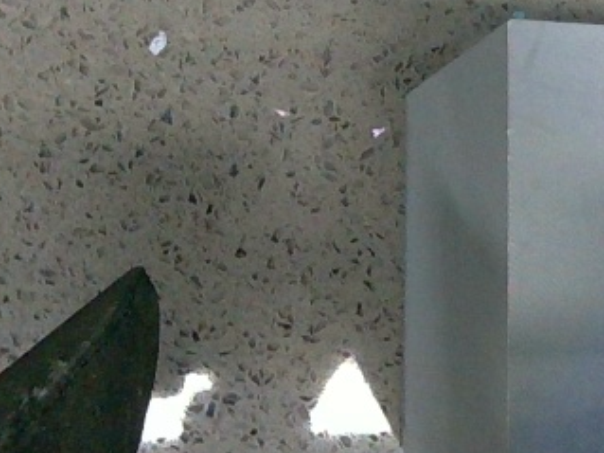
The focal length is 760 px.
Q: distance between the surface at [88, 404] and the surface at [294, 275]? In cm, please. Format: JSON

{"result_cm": 10.2}

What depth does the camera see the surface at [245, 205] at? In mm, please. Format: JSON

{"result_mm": 183}

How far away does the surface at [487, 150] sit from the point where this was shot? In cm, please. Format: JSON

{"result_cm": 11.7}

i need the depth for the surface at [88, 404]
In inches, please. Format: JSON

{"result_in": 3.4}

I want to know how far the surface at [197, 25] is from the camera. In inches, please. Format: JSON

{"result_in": 7.1}

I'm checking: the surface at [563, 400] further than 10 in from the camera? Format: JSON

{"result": false}

